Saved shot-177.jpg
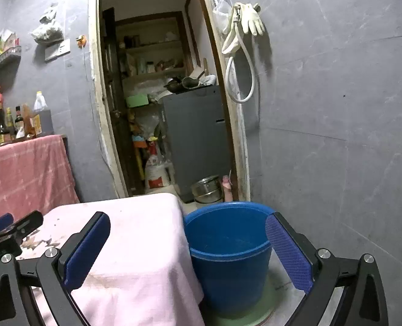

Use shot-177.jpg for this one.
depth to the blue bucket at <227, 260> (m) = 0.33
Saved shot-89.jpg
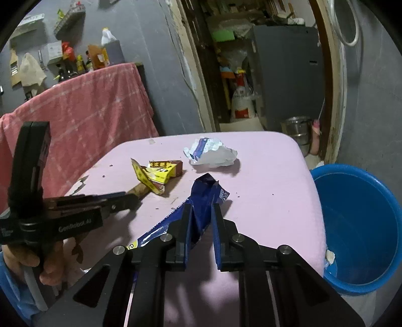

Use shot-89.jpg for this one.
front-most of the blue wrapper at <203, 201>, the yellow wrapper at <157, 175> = blue wrapper
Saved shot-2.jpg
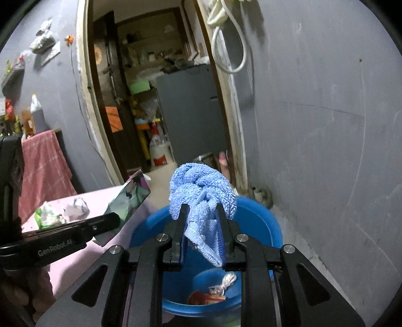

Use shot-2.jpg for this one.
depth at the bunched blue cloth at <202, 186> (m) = 0.15
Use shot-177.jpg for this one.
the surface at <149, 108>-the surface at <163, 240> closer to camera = surface at <163, 240>
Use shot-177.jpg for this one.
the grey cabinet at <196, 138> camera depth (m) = 1.37
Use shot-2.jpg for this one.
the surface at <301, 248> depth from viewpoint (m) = 0.51
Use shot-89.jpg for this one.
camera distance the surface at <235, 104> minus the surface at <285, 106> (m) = 0.59
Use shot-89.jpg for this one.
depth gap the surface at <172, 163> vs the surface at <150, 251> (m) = 0.14
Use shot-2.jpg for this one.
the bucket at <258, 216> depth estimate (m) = 0.27
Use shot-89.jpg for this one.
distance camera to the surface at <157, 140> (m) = 0.35
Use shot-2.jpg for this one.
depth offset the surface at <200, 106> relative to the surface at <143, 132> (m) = -0.52
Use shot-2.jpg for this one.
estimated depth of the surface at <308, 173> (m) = 0.47
